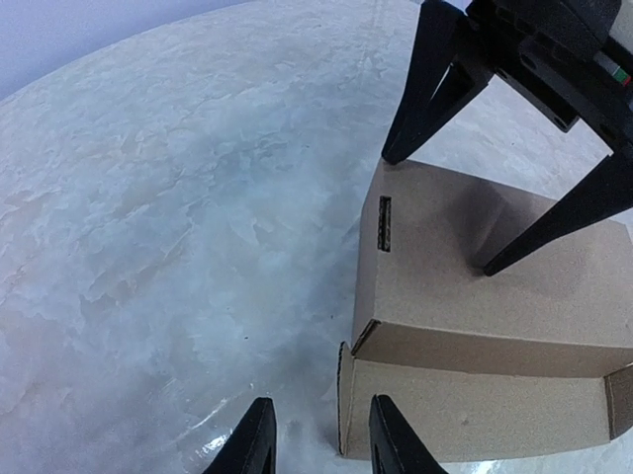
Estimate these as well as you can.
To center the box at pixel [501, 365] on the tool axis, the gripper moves 9.2 centimetres to the right and 3.7 centimetres down.
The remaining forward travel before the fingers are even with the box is 4.4 centimetres.
